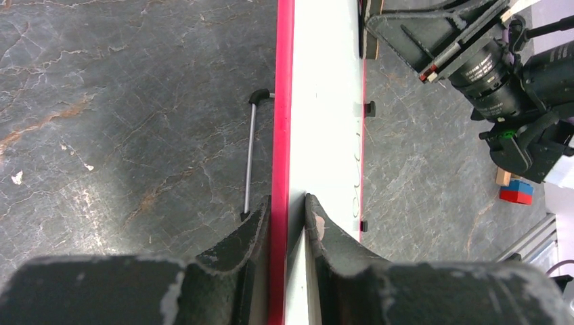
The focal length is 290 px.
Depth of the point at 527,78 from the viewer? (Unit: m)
0.303 m
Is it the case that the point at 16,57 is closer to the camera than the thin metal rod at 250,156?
yes
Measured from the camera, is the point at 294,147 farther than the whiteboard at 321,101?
no
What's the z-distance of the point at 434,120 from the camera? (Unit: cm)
48.4 cm
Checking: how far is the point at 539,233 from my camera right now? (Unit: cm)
70.5 cm
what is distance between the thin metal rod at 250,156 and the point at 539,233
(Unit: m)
0.773 m
